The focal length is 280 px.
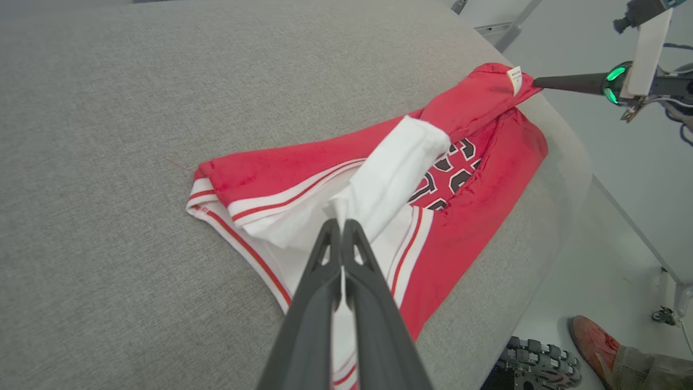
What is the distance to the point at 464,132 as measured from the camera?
31.0 cm

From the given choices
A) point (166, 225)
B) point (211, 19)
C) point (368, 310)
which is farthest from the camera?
point (211, 19)

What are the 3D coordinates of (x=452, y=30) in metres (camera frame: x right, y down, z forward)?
(0.202, -0.315, 0.540)

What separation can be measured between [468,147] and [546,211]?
0.507ft

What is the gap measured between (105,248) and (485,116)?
1.195ft

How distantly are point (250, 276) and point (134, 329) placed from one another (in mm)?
66

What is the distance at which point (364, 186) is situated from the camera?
0.141 m

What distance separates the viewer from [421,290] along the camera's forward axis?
0.217 metres

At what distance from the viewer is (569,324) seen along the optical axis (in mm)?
726

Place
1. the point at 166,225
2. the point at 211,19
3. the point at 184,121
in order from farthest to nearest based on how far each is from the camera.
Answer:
the point at 211,19
the point at 184,121
the point at 166,225

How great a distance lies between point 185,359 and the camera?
147 mm

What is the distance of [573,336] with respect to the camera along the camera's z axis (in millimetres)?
702

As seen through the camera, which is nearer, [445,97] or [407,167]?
[407,167]

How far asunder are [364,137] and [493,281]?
189mm

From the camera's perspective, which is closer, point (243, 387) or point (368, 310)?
point (368, 310)

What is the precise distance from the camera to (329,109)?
0.281 metres

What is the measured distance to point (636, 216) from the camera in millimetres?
992

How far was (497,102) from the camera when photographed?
33.5 centimetres

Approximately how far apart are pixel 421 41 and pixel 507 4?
1.019 m

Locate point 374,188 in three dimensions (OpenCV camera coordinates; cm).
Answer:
(1.4, -0.3, 14.3)

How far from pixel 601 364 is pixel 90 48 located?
43.74 inches

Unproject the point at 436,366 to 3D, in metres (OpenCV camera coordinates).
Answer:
(0.069, 0.132, 0.209)

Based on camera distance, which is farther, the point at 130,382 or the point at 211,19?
the point at 211,19
